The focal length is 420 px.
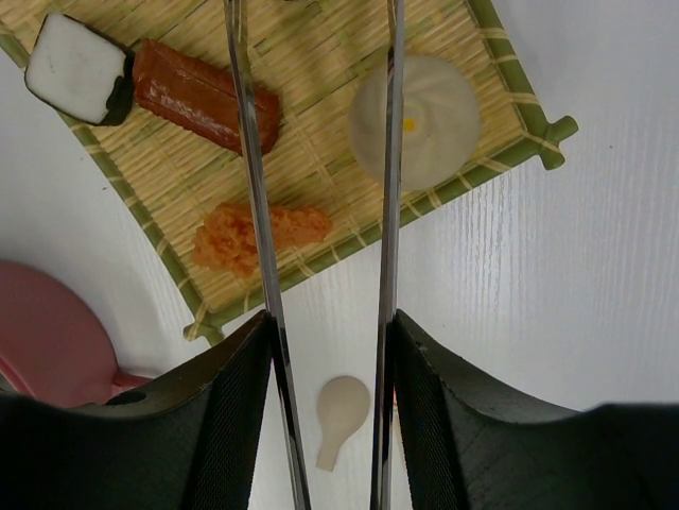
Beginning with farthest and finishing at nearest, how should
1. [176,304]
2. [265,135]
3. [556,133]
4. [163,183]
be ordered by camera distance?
[176,304], [163,183], [265,135], [556,133]

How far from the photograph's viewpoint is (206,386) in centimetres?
8.0

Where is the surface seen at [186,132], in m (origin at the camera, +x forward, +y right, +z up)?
(0.220, -0.082, 0.067)

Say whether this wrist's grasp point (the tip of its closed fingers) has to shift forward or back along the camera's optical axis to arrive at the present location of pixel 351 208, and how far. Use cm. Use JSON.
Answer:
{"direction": "forward", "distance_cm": 7.4}

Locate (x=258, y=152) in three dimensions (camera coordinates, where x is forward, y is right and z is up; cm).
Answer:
(20.9, -4.1, 5.3)

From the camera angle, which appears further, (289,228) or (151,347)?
(151,347)

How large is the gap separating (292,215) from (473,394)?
0.472 feet

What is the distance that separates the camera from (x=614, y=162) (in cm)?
20.8

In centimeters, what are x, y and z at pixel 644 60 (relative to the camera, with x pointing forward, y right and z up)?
(19.3, 14.3, 9.3)

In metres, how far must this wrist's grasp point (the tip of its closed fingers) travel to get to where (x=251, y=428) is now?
0.050

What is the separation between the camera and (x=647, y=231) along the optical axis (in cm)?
21.8

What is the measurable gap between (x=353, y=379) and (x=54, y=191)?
21.5cm

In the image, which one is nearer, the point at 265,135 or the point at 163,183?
the point at 265,135

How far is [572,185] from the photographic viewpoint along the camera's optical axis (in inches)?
8.44

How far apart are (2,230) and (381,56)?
25.1 centimetres

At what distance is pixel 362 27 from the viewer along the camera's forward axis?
0.196m

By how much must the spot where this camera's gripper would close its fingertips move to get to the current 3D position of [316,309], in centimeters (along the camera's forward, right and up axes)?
(10.3, -1.0, -1.1)

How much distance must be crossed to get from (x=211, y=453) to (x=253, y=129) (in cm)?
16.3

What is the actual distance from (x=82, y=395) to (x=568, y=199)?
29.9 centimetres

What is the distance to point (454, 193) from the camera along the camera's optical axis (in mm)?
207

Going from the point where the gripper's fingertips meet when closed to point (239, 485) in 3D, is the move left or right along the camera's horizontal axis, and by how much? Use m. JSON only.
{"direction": "left", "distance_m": 0.020}

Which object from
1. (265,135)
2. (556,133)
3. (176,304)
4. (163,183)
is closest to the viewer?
(556,133)

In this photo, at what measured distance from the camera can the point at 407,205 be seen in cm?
21.6

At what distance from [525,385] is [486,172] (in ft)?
0.455

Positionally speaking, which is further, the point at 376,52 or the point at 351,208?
the point at 351,208

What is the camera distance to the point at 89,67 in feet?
0.627

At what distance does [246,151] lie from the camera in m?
0.207
